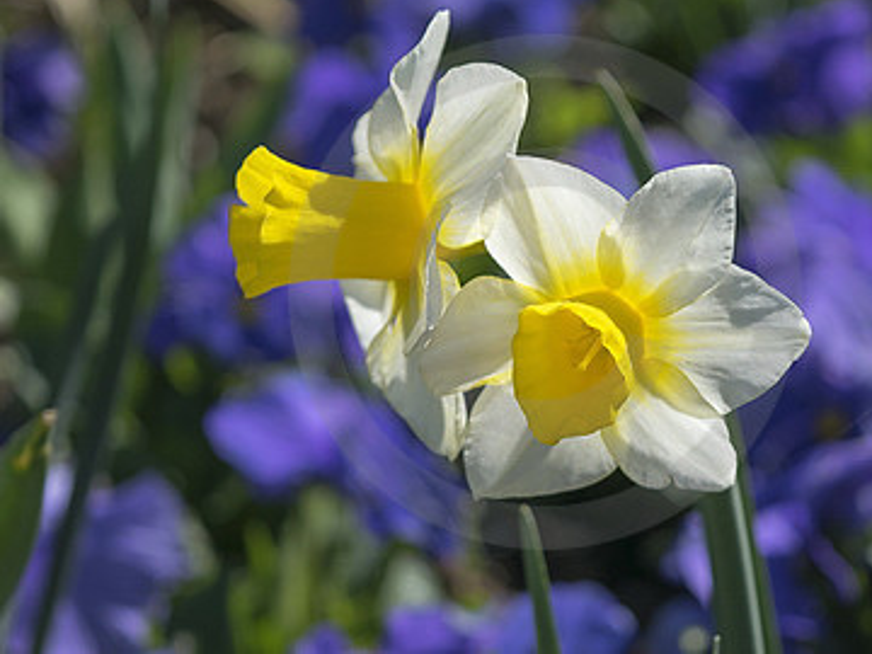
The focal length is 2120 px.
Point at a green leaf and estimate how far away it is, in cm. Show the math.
Pixel: (628, 129)
Edges: (604, 71), (647, 180)
Apparent size = √((647 − 604)² + (180 − 71)²) = 117 px
True size ≈ 2.0 cm
Distance from the camera = focal length × true size ÷ apparent size = 2120 × 2.0 ÷ 117 = 36.2 cm
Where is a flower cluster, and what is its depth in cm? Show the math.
Pixel: (565, 299)
Edges: (255, 153), (749, 400)
Apparent size = √((749 − 255)² + (400 − 153)²) = 552 px
True size ≈ 8.3 cm
Distance from the camera = focal length × true size ÷ apparent size = 2120 × 8.3 ÷ 552 = 31.9 cm
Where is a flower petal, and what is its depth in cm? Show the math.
Pixel: (471, 141)
Edges: (446, 245), (490, 64)
Apparent size = √((490 − 446)² + (245 − 64)²) = 186 px
True size ≈ 2.8 cm
Distance from the camera = focal length × true size ÷ apparent size = 2120 × 2.8 ÷ 186 = 31.9 cm
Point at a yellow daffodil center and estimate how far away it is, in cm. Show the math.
Pixel: (323, 226)
Edges: (231, 219), (427, 233)
Apparent size = √((427 − 231)² + (233 − 219)²) = 196 px
True size ≈ 3.1 cm
Distance from the camera = focal length × true size ÷ apparent size = 2120 × 3.1 ÷ 196 = 33.5 cm
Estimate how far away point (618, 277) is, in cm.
31.7
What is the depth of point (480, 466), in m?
0.317
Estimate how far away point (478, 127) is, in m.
0.319
